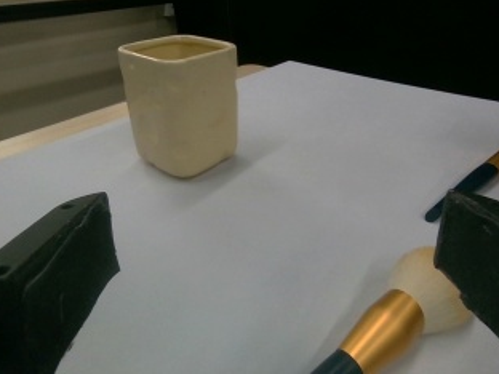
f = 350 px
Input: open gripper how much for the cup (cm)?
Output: 9.5
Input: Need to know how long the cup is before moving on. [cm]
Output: 13.8
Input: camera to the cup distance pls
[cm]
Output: 26.0
